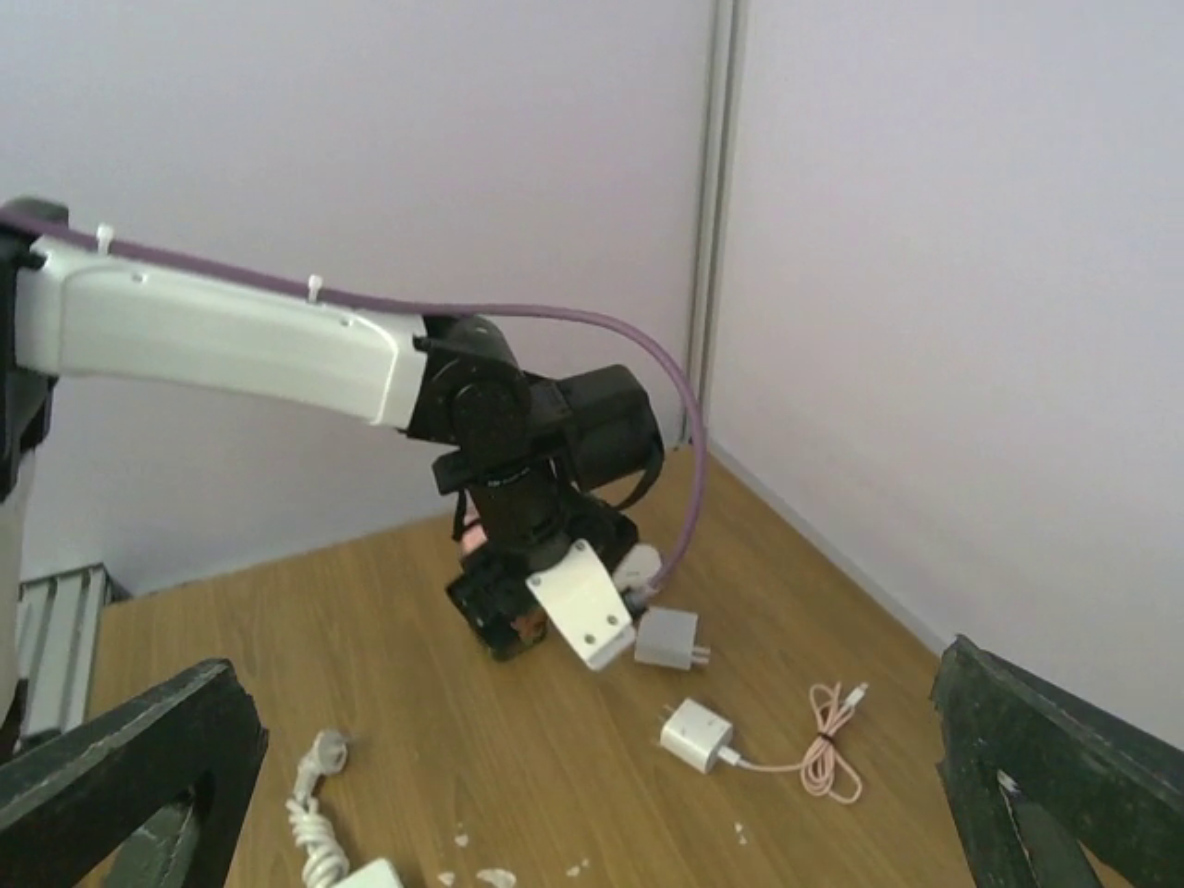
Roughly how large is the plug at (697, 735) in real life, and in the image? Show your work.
Real size: about 5.8 cm
Edges: (670, 717), (735, 760)
Size in pixels = sqrt((735 - 670)^2 + (760 - 717)^2) = 78 px
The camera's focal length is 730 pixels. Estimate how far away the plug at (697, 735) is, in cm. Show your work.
Distance from the camera = focal length * real size / size in pixels = 730 * 5.8 / 78 = 54.3 cm
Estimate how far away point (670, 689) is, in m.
0.631
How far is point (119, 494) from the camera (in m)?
0.734
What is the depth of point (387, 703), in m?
0.620
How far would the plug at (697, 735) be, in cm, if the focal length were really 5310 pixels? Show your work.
Distance from the camera = focal length * real size / size in pixels = 5310 * 5.8 / 78 = 394.8 cm
